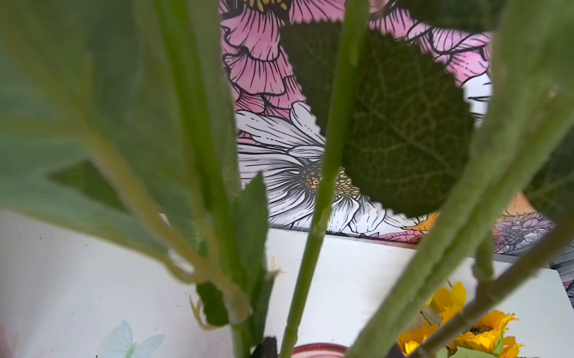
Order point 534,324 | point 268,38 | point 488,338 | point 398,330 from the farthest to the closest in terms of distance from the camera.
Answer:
point 534,324 > point 488,338 > point 268,38 > point 398,330

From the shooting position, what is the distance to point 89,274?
1.030 ft

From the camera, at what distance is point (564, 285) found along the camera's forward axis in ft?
1.806

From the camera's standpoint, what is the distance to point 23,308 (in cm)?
28.8

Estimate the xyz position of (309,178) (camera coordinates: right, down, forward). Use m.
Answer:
(0.025, -0.001, 0.310)

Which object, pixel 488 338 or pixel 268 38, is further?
pixel 488 338

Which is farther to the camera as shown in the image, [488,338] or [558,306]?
[558,306]

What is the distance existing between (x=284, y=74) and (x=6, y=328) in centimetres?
29.6

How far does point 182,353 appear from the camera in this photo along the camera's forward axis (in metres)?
0.301

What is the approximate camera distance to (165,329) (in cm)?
30.8

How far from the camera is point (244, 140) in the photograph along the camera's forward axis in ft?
0.861

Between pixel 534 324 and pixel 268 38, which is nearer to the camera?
pixel 268 38

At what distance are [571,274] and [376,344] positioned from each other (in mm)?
740

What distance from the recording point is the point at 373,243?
17.02 inches

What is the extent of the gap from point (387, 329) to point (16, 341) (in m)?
0.330

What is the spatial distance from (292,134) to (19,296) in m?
0.266

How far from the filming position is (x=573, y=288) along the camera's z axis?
1.763 feet

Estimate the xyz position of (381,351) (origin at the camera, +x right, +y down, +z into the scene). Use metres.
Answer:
(0.023, 0.039, 0.069)

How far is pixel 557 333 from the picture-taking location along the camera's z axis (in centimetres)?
45.5

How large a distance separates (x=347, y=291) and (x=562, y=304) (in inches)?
17.99

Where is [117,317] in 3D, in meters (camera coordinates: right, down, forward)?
(-0.152, 0.120, 0.302)

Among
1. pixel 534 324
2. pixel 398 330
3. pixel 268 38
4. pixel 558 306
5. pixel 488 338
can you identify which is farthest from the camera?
pixel 558 306

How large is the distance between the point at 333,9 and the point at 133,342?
30.9 cm
